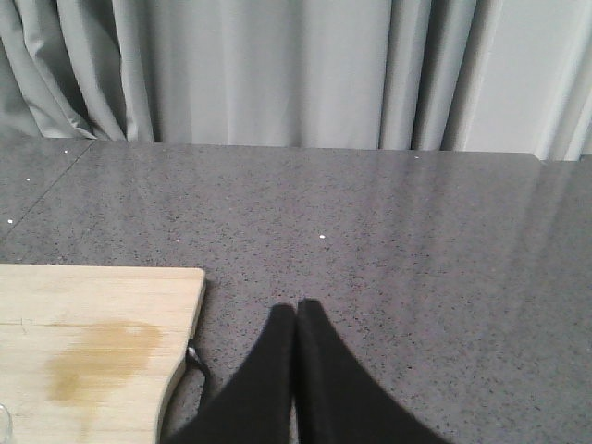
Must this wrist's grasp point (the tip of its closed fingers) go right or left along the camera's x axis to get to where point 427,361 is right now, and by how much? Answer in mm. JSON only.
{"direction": "right", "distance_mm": 99}

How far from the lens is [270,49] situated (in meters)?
0.64

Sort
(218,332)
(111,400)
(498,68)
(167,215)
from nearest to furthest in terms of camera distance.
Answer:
(111,400)
(218,332)
(167,215)
(498,68)

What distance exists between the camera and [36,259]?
44.1 centimetres

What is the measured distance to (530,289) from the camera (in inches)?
17.10

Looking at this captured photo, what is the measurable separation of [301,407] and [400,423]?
0.04 m

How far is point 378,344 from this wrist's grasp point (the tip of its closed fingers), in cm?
26.9

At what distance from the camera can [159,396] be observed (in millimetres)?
298

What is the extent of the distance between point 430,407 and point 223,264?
0.746 ft

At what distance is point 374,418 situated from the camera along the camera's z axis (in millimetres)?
68

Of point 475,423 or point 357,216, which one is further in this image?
point 357,216

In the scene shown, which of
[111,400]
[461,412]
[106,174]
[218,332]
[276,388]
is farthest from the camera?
[106,174]

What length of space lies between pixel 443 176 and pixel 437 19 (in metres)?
0.22

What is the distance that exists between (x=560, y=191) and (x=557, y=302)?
0.805 ft

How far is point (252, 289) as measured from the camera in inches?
16.45

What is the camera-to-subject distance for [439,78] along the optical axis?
2.192ft

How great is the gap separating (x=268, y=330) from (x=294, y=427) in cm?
21.6

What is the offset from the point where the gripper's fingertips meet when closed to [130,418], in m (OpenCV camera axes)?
(-0.105, 0.096, 0.167)

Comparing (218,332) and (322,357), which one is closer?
(322,357)

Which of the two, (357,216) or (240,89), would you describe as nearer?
(357,216)

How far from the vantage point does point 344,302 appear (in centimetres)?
40.7

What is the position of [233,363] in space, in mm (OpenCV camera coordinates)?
(-50, 115, 346)

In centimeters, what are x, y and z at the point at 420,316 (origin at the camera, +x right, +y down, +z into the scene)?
(10.6, 9.1, 39.6)

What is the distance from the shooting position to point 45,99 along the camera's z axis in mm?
654

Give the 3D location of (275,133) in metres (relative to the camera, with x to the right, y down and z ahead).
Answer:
(-0.037, -0.121, 0.697)

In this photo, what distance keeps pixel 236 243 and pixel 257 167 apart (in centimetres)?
18.2

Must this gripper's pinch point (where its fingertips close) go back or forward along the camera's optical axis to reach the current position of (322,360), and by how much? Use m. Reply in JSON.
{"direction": "back", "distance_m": 0.032}
